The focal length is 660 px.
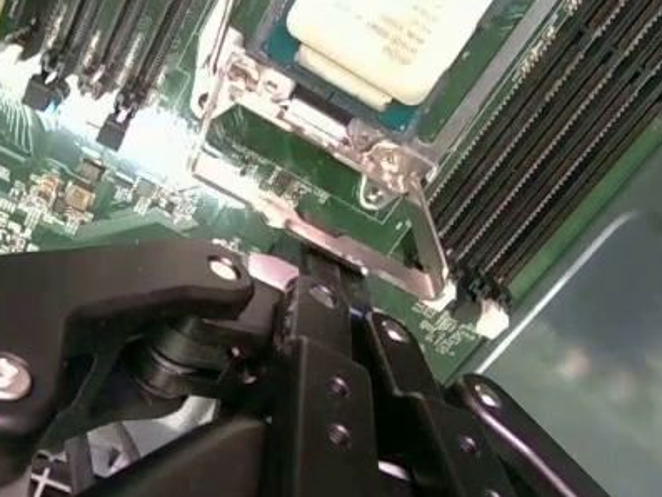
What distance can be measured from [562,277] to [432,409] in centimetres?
13.0

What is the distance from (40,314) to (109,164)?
12.4 cm

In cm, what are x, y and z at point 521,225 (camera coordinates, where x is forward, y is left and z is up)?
(20.9, -5.8, 0.7)

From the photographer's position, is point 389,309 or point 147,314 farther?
point 389,309

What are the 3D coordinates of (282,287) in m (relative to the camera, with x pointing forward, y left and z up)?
(0.133, 0.010, -0.008)

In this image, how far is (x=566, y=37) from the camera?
7.34 inches

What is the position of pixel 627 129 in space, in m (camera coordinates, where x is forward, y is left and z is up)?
(0.199, -0.084, 0.034)

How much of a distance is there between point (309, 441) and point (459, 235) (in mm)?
140

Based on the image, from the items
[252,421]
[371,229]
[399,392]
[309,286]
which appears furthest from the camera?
[371,229]

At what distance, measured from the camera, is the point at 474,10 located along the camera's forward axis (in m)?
0.174

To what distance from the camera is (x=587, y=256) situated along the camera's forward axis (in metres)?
0.212

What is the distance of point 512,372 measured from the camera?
8.49 inches

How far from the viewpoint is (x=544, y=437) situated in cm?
11.7

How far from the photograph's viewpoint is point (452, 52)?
0.178 m

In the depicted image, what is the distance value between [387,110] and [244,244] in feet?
0.198

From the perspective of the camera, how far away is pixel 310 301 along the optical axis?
126 mm

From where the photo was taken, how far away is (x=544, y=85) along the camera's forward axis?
191 millimetres

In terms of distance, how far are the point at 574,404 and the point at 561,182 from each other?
6.5cm

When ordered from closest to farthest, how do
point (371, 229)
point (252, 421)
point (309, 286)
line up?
point (252, 421), point (309, 286), point (371, 229)

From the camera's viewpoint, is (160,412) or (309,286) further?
(309,286)

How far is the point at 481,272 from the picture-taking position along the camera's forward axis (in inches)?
8.38

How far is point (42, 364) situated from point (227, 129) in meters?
0.130

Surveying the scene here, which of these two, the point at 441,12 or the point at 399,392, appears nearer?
the point at 399,392
